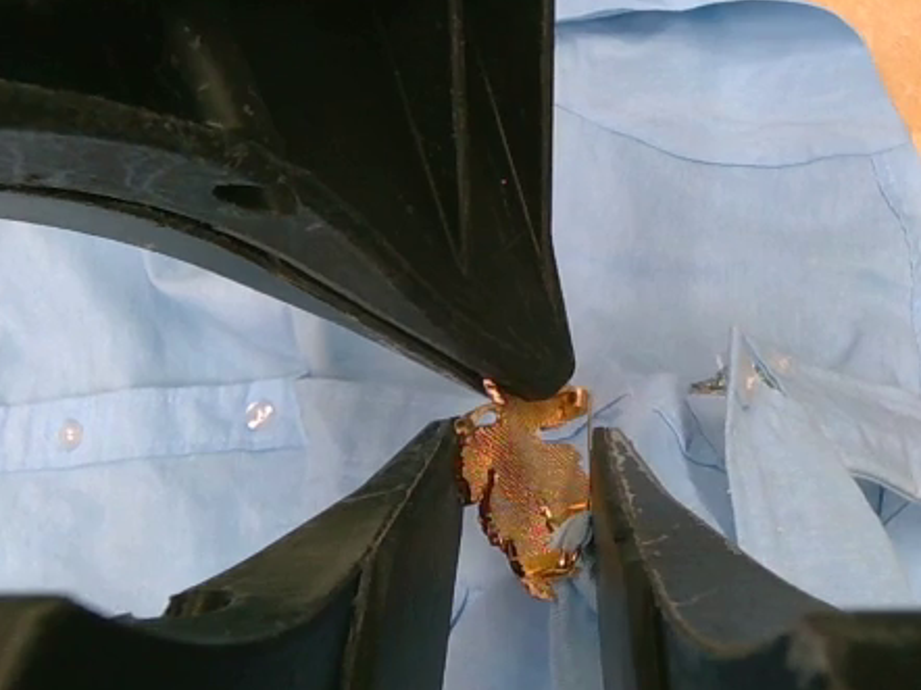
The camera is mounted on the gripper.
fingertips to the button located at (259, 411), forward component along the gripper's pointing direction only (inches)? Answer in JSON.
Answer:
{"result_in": 4.4}
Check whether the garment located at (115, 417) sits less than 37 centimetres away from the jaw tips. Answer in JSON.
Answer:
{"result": true}
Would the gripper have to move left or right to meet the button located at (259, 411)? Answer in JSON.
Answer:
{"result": "left"}
